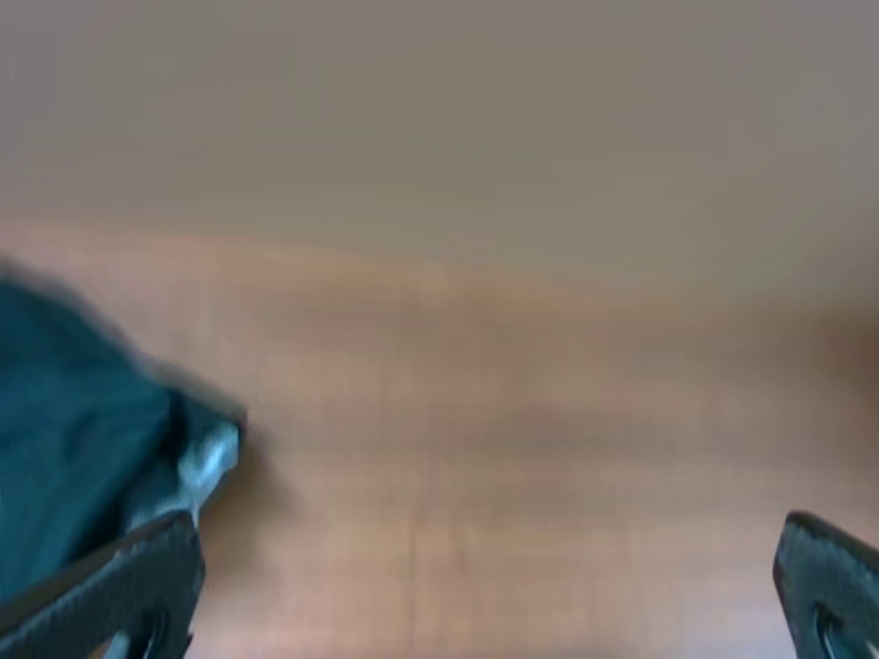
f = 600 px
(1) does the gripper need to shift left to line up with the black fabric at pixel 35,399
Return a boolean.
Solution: true
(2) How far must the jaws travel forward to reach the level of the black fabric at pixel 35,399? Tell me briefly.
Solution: 205 mm or so.
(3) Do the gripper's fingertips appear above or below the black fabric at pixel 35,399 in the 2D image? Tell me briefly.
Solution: In the 2D image, the gripper's fingertips are below the black fabric at pixel 35,399.
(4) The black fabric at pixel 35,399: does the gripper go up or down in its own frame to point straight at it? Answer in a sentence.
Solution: The gripper should go down.
